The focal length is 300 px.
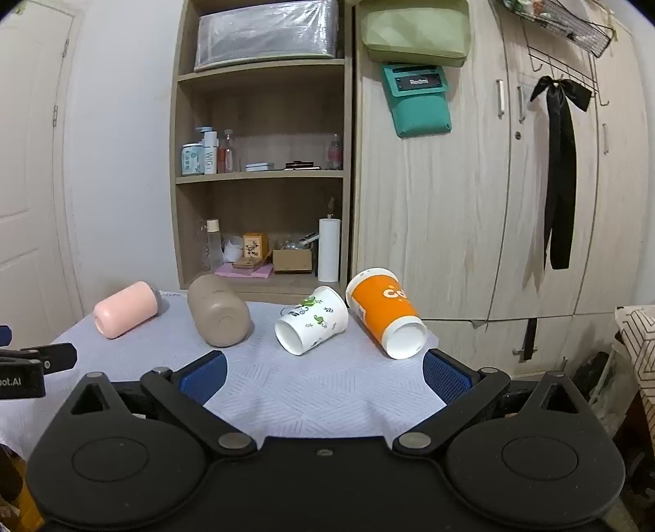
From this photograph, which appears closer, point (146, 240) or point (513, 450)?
point (513, 450)

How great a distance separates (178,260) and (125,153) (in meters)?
0.696

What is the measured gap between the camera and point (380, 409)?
29.3 centimetres

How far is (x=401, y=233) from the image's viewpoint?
0.698 meters

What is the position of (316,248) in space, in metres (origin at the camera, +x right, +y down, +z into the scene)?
(-0.019, -0.107, 0.940)

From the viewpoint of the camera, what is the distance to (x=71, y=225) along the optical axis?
1125mm

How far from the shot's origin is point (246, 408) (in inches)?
11.31

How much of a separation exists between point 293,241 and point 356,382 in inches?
30.71

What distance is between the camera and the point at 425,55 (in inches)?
18.60

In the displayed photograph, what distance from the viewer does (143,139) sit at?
3.340 feet

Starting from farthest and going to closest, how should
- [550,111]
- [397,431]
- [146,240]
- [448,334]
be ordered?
[146,240]
[448,334]
[550,111]
[397,431]

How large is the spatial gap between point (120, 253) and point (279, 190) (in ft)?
2.760

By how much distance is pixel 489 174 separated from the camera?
0.632 m

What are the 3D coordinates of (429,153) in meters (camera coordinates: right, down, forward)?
(0.247, -0.299, 0.629)

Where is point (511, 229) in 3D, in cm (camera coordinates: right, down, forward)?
(49.2, -14.0, 67.4)

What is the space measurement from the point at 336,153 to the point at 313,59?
34.6 centimetres

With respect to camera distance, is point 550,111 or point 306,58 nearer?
point 550,111

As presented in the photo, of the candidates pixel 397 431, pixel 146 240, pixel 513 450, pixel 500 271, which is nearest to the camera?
pixel 513 450

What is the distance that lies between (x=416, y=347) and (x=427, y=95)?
53.7 cm

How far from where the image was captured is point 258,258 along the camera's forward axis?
97.8 cm

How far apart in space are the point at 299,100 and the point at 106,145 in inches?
35.97

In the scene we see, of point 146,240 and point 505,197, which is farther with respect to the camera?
point 146,240

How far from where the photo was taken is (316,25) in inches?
22.41
